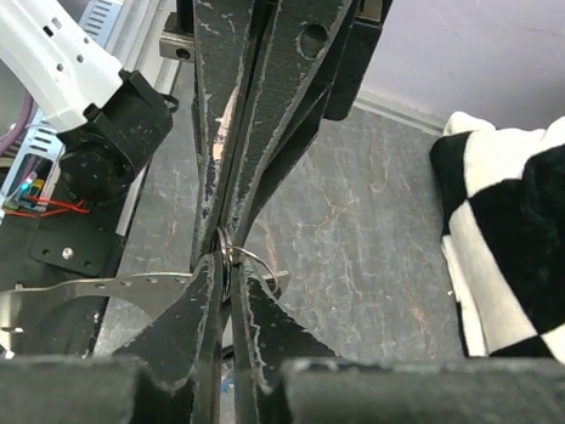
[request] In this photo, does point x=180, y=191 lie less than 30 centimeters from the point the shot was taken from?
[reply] no
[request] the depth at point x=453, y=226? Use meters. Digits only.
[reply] 0.637
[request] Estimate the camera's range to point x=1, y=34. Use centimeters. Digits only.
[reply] 34.8
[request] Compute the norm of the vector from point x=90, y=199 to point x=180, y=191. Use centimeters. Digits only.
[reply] 10.2
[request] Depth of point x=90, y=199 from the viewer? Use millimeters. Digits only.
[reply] 494
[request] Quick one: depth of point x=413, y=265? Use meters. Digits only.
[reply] 0.636
